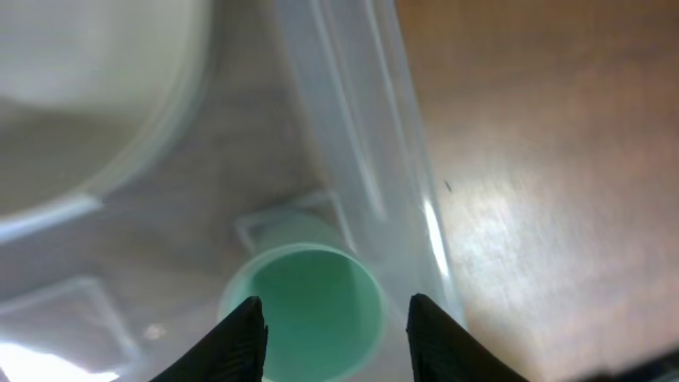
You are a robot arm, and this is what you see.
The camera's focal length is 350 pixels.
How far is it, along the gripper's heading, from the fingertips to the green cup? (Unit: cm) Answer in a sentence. The forward offset of the green cup from the gripper's fingertips along the tool axis is 14.8 centimetres.
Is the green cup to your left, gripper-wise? Yes.
